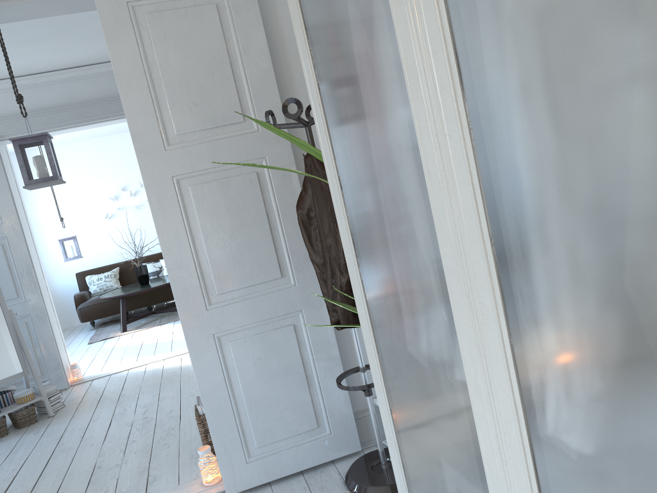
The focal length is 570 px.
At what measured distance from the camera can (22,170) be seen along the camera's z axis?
11.8 feet

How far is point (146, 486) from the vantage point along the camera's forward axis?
9.67 feet

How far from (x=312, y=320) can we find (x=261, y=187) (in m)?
0.66

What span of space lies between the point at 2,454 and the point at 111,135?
615cm

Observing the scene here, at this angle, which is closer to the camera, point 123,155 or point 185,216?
point 185,216

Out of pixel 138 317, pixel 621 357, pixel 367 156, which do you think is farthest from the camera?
pixel 138 317

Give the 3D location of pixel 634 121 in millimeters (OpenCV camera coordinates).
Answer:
(1326, -588, 2462)

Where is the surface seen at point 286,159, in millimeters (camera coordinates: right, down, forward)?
(-190, -441, 2575)

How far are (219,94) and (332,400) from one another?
150 centimetres

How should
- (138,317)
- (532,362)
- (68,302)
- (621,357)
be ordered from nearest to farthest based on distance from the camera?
(621,357), (532,362), (138,317), (68,302)

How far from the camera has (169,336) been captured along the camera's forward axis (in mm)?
6632

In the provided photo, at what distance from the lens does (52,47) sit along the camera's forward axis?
443cm

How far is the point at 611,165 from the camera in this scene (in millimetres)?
2542

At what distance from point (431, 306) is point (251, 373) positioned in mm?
1073

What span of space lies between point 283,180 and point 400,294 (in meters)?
1.07

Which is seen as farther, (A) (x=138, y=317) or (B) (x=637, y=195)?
(A) (x=138, y=317)

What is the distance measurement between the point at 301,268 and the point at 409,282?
0.83 m

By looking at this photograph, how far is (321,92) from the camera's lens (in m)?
3.82

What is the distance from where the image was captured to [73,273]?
29.5 ft

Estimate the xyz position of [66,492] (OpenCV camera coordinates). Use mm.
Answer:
(-1430, 1282, 3104)

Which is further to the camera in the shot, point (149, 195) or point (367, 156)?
point (367, 156)

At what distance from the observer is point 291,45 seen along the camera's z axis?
2630 mm

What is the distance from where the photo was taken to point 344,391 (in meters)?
2.72
